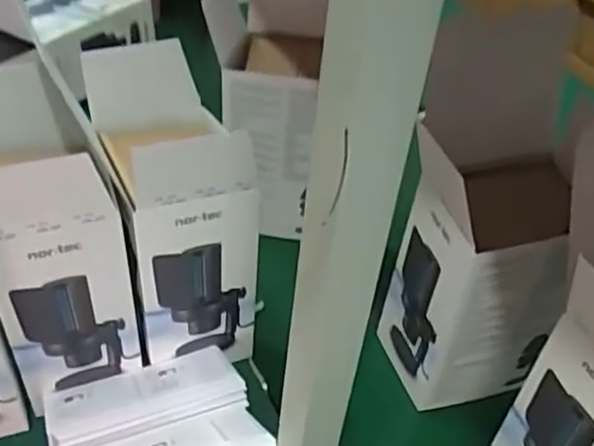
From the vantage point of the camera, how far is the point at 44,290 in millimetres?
541

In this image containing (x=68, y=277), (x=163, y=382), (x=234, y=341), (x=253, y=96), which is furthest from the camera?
(x=253, y=96)

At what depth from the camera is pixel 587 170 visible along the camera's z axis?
47.2cm

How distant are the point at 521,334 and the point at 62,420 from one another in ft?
1.47

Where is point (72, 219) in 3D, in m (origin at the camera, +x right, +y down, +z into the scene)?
(-0.175, -0.002, 0.510)

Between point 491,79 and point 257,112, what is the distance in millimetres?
878

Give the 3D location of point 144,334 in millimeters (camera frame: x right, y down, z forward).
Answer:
(-152, 111, 640)

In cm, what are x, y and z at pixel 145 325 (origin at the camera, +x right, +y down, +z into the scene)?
(-14.9, 10.1, 63.1)

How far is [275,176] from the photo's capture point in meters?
0.84

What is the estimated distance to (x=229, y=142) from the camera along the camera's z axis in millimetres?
527

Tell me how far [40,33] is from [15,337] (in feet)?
1.97

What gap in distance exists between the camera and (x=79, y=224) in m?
0.52

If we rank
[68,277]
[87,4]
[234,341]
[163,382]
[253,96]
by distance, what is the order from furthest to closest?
[87,4] > [253,96] > [234,341] > [163,382] > [68,277]

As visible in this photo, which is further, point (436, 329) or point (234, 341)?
point (234, 341)

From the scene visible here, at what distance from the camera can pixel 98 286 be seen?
0.56 meters

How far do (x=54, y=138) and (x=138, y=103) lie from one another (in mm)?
96

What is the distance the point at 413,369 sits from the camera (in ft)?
2.29

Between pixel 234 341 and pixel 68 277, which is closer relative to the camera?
pixel 68 277

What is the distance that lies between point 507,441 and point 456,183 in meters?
0.24

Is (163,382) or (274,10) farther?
(274,10)

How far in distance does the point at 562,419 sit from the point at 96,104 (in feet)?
1.77

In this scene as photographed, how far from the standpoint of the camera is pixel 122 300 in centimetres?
59.2

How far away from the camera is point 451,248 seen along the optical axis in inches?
23.11
